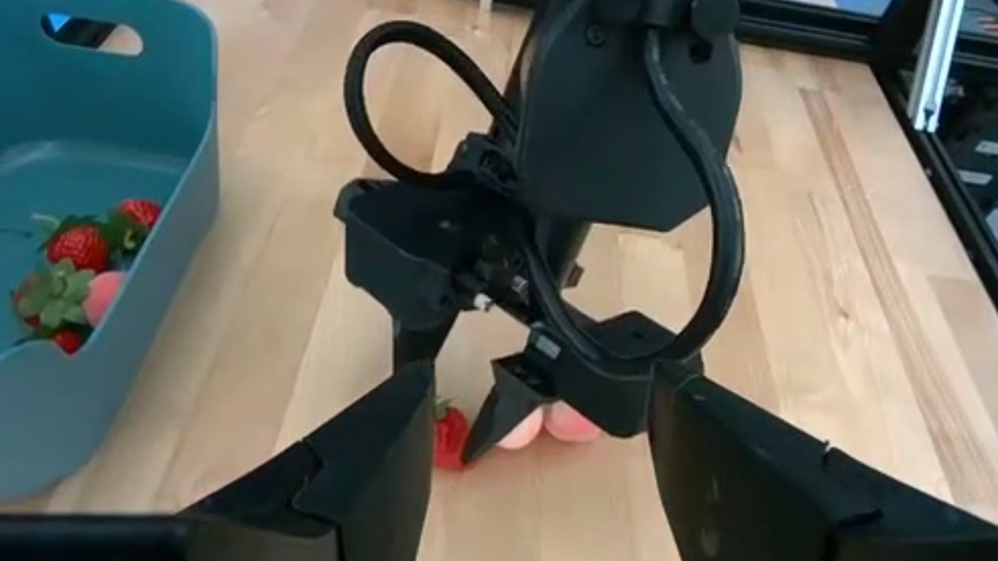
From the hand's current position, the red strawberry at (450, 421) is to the left.
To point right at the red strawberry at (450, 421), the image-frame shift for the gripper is down.
